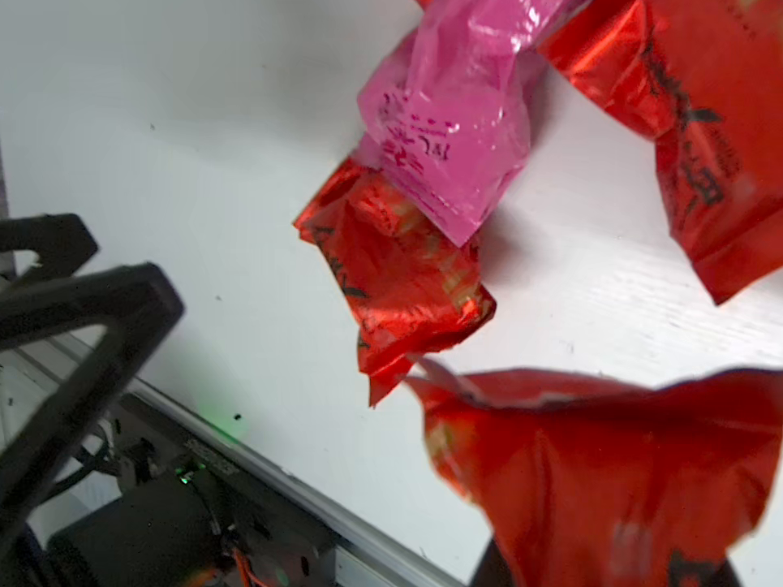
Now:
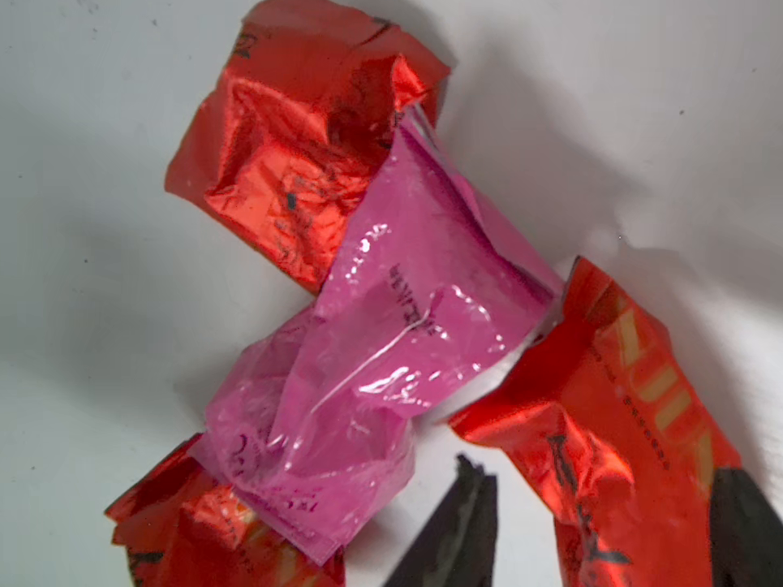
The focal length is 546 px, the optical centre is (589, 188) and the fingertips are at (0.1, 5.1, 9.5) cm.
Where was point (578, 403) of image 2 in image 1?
out of view
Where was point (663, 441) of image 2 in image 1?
[747, 15]
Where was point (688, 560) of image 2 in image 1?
[780, 131]
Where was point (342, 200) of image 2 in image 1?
out of view
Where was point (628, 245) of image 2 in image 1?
out of view
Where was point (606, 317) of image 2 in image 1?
out of view
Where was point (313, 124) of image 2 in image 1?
out of view
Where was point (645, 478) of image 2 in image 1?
[729, 47]
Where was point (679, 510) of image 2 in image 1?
[768, 79]
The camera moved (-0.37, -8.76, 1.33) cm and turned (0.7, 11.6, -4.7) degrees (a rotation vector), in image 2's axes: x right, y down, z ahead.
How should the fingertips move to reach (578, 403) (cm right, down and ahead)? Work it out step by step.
In image 1: out of view, so can't triangulate
Depth by eye ~ 12.3 cm
Right of the camera ~ -0.3 cm
Down from the camera ~ 4.5 cm
From the fingertips = (right, down, depth) - fingertips = (-0.3, 4.5, 12.3) - (0.1, 5.1, 9.5) = (-0.4, -0.6, 2.8) cm
Between the fingers? no
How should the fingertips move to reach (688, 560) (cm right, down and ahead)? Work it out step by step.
In image 1: (780, 131)
Lens distortion: small
Without the rotation = (780, 131) rotated by (-0.7, -11.6, 4.7) degrees = (666, 151)
Disparity in y = 151 - 560 = -409 px
Pixels from centre = 151 - 188 = -37 px
Depth = (focal length * move down - pixels from centre * move ahead) / disparity = (546 * (-8.76) - (-37) * 1.33) / (-409) = (-4782.96 - (-49.21)) / (-409) = -4733.75 / (-409) = 11.6 cm
Right of the camera ~ 2.1 cm
Down from the camera ~ 7.4 cm
From the fingertips = (right, down, depth) - fingertips = (2.1, 7.4, 11.6) - (0.1, 5.1, 9.5) = (2.0, 2.3, 2.1) cm
Between the fingers? no
